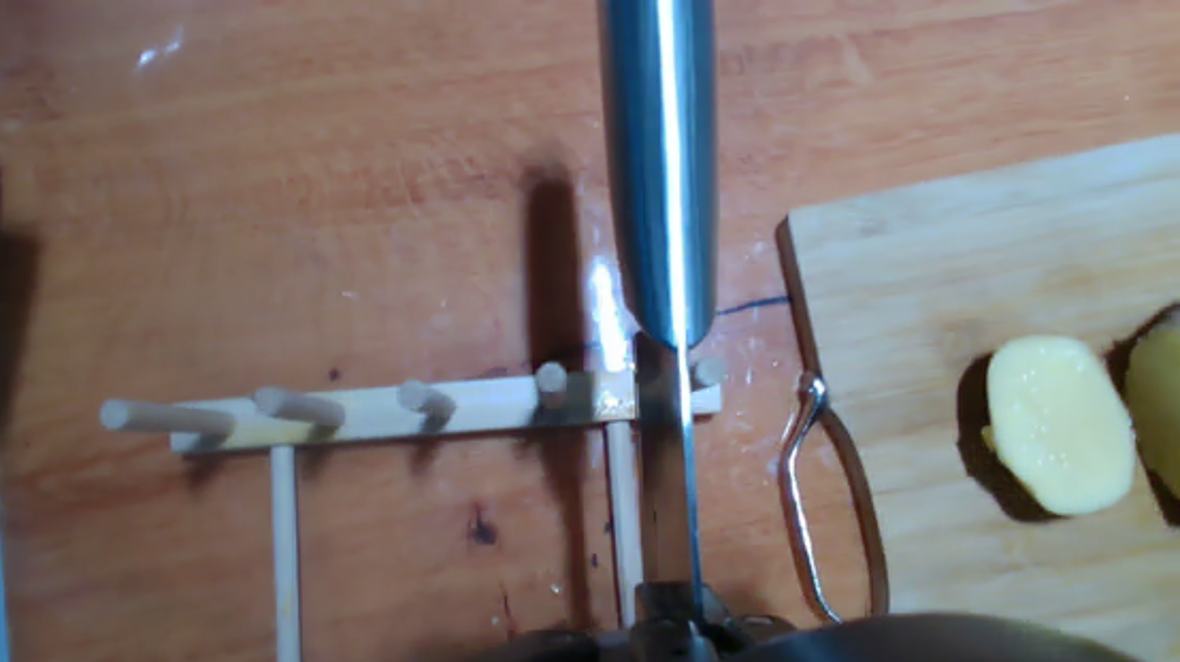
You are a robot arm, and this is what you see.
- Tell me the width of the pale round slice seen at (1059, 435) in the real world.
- 50mm.
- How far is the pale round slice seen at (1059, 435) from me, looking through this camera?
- 338mm.
